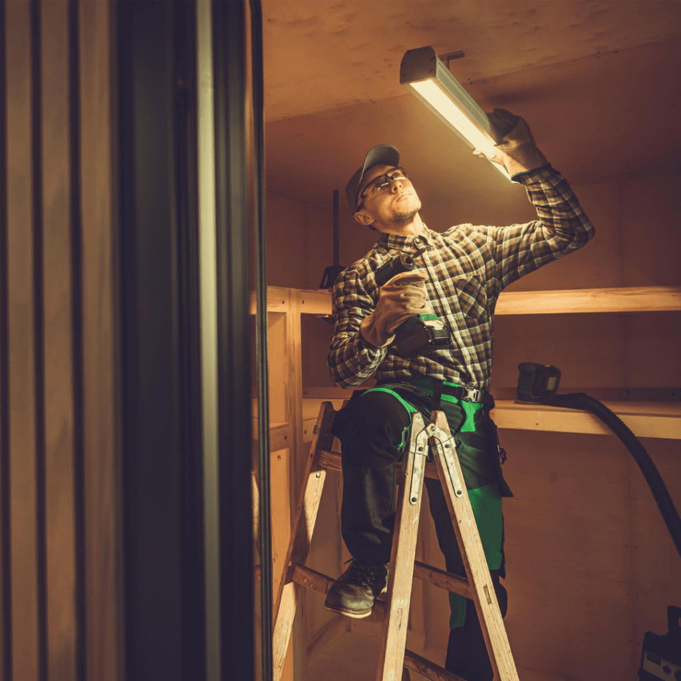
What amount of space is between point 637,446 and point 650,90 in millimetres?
1070

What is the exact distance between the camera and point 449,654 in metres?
1.33

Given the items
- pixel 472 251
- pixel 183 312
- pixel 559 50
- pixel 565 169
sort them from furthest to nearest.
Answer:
1. pixel 565 169
2. pixel 472 251
3. pixel 559 50
4. pixel 183 312

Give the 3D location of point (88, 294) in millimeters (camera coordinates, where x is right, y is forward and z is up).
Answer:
(-243, 479, 44)

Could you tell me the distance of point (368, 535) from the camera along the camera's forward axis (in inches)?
48.9

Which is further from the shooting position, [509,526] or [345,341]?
[509,526]

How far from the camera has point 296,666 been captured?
1.76 meters

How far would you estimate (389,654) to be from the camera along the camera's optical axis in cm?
113

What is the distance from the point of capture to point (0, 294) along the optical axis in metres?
0.51

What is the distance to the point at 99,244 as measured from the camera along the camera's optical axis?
0.47m

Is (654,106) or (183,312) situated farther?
(654,106)

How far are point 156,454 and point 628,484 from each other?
2179 millimetres

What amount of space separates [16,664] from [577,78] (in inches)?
64.1

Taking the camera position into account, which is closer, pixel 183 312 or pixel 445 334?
pixel 183 312

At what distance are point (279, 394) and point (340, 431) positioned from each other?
46 centimetres

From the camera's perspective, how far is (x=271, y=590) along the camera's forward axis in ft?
1.62

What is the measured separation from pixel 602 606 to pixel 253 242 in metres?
2.33

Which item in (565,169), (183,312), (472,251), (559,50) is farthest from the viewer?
(565,169)

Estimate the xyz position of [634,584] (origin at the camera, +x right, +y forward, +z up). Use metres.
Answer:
(1.21, 2.04, -1.00)

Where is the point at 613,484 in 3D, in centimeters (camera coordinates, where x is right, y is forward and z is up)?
(115, 210, -61)

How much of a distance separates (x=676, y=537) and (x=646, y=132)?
1353 mm

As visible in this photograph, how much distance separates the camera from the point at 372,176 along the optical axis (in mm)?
1558

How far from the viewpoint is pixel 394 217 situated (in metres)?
1.50
